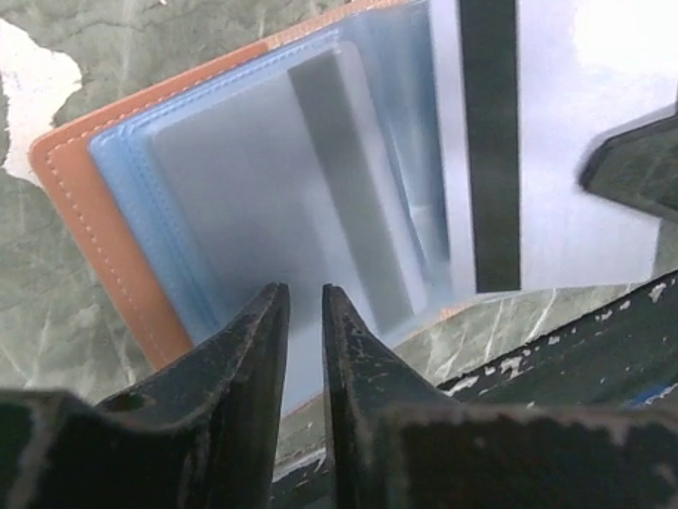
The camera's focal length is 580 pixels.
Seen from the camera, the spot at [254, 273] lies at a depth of 149 mm.
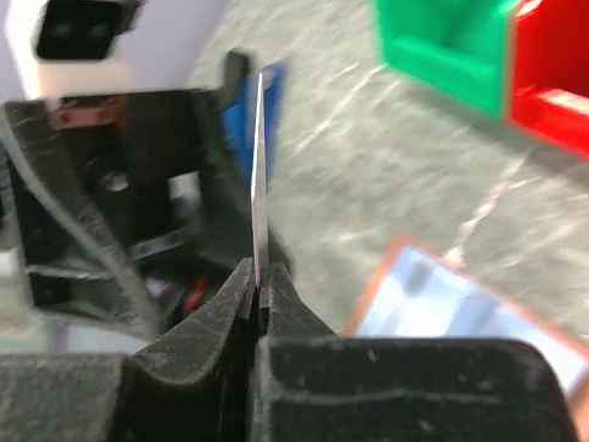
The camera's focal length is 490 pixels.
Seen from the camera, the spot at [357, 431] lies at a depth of 30 mm.
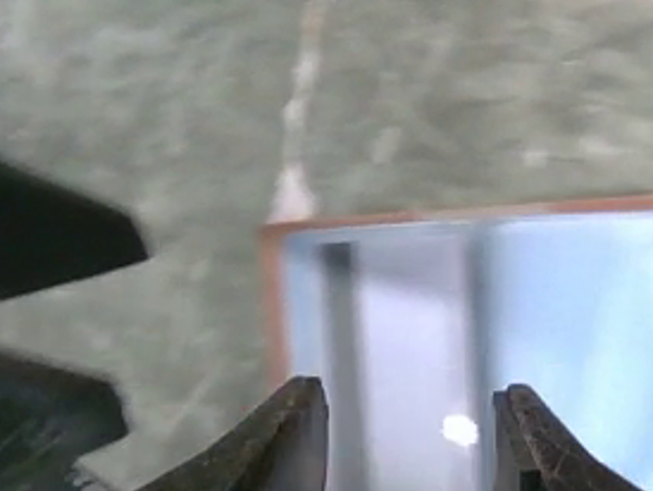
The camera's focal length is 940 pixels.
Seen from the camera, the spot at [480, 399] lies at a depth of 241 mm.
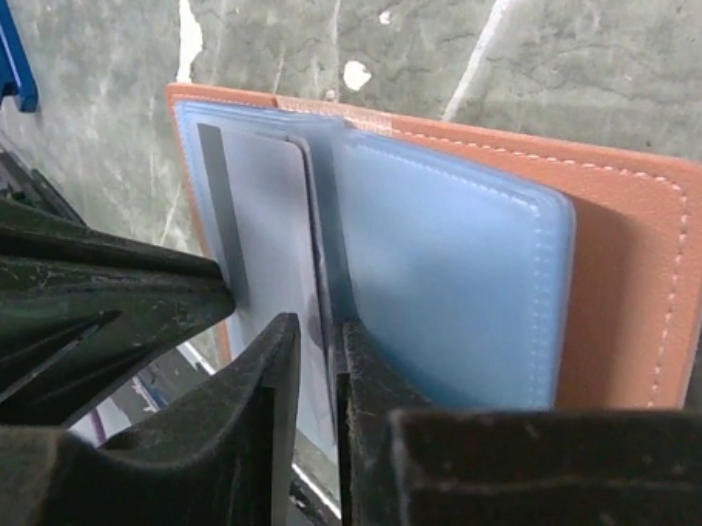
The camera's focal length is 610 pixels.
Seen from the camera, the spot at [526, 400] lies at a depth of 103 mm.
